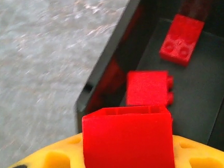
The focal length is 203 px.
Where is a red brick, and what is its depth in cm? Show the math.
Location: (128, 154)
Endpoints: (83, 153), (172, 149)
Span in the image = sqrt((172 - 83)**2 + (153 - 149)**2) = 89 px
Physical span ~ 2.8 cm
Depth = focal length * physical span / span in the image = 203 * 2.8 / 89 = 6.4 cm
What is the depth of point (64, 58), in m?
0.26
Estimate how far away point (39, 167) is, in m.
0.06
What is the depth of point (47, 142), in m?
0.23
